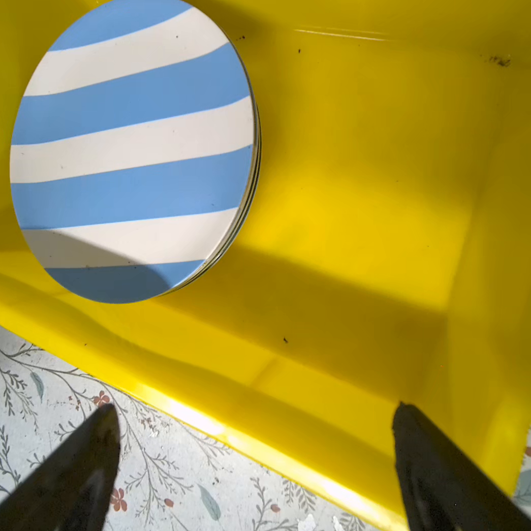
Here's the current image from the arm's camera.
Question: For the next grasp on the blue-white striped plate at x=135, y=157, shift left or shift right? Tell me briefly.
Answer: The blue-white striped plate lies to the gripper's left.

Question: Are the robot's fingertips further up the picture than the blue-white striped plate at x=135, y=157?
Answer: No.

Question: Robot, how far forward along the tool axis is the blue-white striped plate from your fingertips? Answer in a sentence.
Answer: Depth-wise, along the approach, the blue-white striped plate lies in front of the fingers by 17.6 cm.

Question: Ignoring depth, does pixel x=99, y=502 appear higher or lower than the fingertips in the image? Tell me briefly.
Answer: Pixel x=99, y=502 is lower in the image.

